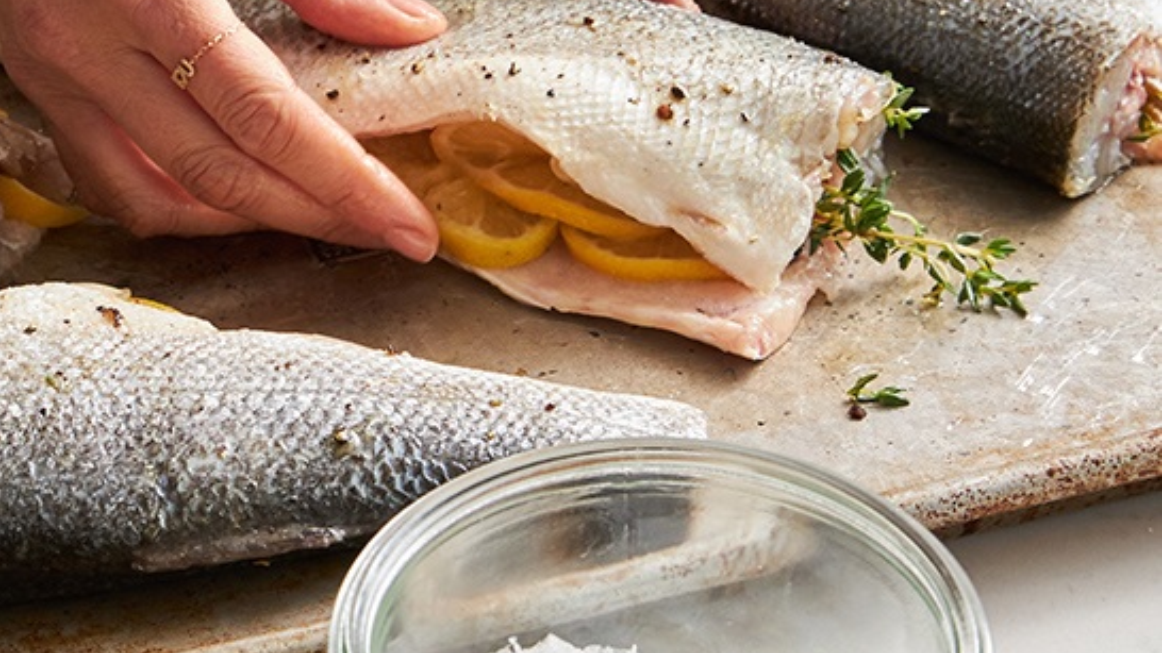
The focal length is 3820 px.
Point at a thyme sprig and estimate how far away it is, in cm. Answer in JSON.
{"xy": [916, 241], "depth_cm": 86.0}
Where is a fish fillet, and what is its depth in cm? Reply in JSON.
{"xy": [18, 454], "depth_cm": 80.6}
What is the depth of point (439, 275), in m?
0.896
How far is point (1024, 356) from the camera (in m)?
0.845
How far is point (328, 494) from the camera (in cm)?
79.7
